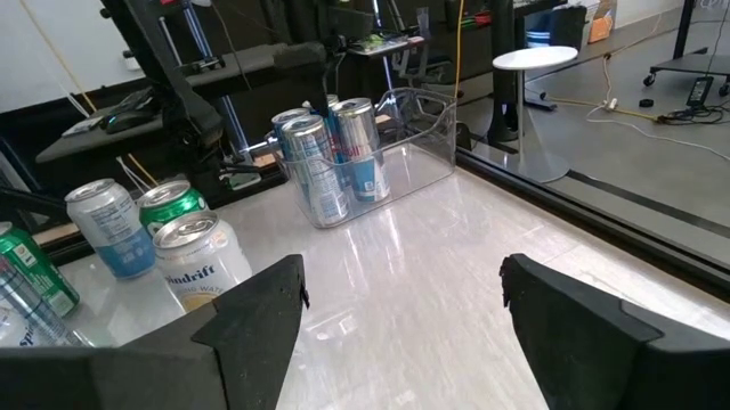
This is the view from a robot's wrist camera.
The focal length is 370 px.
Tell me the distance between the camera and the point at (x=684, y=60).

2.917 m.

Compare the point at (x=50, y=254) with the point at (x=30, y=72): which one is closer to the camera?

The point at (x=50, y=254).

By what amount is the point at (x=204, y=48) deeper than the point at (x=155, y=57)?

2.422 m.

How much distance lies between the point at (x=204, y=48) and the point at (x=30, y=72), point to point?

1.115 m.

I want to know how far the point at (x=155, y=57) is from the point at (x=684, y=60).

3.794 m.

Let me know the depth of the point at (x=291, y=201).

0.589 m.

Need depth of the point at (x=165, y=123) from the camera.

0.537 m.

